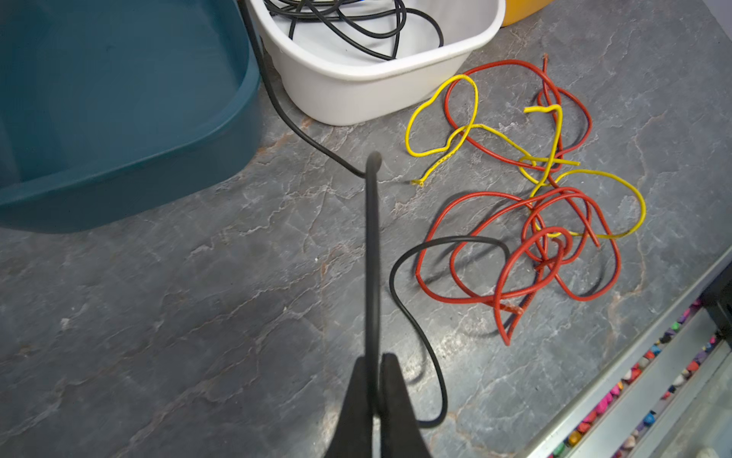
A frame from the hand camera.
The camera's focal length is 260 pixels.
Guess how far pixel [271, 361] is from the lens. 15.3 centimetres
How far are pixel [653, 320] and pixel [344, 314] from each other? 26.6 centimetres
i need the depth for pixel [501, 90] 24.4 centimetres
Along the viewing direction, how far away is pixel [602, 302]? 21.3 centimetres
